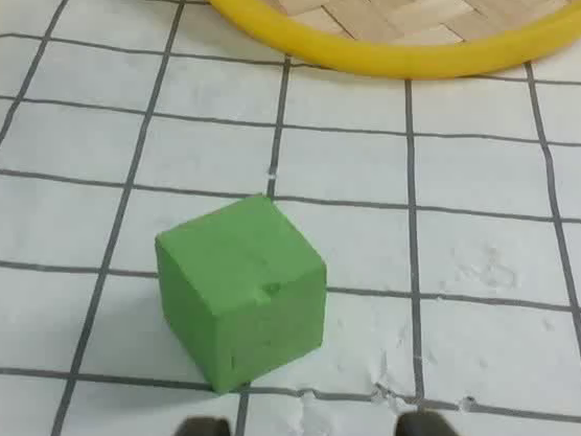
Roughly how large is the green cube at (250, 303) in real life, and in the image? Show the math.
Physical size ≈ 4.6 cm
Edges: (208, 214), (280, 364)
Size in pixels = sqrt((280 - 208)^2 + (364 - 214)^2) = 166 px
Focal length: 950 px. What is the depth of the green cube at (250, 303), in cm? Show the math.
Distance from the camera = focal length * physical size / size in pixels = 950 * 4.6 / 166 = 26.3 cm
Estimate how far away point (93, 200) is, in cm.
31.4
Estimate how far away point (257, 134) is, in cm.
34.2
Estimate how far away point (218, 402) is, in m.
0.258
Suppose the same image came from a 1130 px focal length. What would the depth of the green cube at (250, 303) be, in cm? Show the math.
Distance from the camera = focal length * physical size / size in pixels = 1130 * 4.6 / 166 = 31.3 cm
